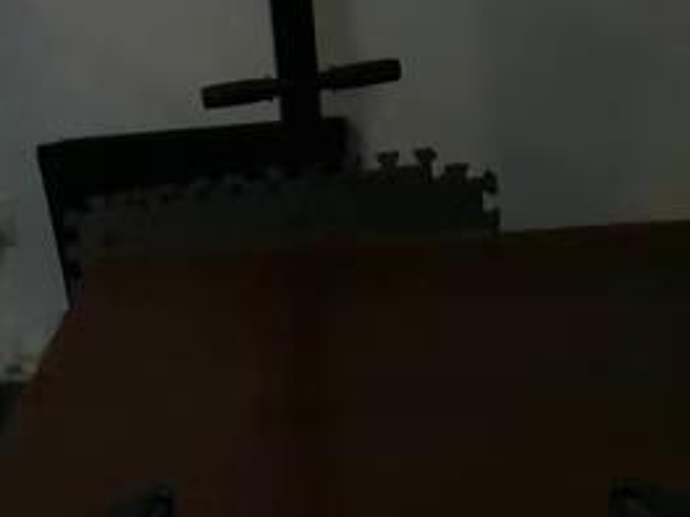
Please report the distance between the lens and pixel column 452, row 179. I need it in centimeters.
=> Roughly 126.0cm from the viewpoint.
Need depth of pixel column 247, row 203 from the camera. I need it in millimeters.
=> 1270mm from the camera.
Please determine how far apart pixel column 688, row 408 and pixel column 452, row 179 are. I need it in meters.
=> That's roughly 0.849m.
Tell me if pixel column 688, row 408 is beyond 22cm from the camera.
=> Yep
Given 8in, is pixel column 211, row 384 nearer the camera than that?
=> Nope
